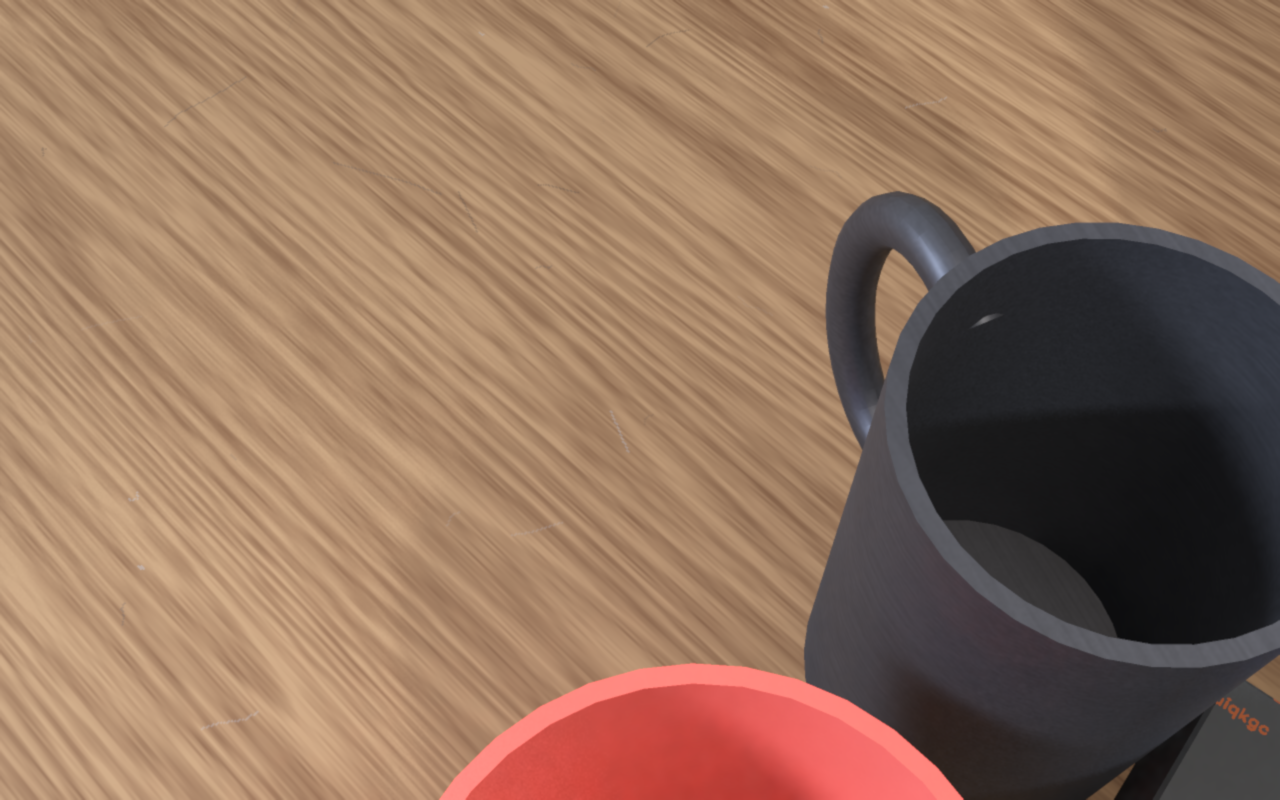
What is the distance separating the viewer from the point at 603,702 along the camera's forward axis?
19.9cm

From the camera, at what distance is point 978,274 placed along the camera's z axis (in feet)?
0.663

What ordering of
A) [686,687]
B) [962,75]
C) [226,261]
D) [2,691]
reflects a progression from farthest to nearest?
[962,75], [226,261], [2,691], [686,687]

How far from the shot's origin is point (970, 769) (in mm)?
233

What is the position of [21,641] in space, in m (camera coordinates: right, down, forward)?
(-0.132, 0.051, 0.291)

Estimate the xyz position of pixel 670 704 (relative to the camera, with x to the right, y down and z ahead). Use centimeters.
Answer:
(0.5, 4.6, 20.5)

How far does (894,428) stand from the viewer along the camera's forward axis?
0.622ft

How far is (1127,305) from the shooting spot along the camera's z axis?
218mm

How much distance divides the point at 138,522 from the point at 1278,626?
9.15 inches

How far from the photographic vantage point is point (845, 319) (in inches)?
10.61

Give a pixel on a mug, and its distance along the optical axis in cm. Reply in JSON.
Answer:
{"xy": [1059, 486], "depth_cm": 27.4}

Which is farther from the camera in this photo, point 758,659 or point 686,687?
point 758,659

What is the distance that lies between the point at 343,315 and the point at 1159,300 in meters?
0.191

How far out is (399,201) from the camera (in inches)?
13.59

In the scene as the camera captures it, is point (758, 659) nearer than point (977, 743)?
No

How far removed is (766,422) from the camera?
1.034 ft

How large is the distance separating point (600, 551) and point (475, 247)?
0.087m

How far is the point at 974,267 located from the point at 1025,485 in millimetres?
90
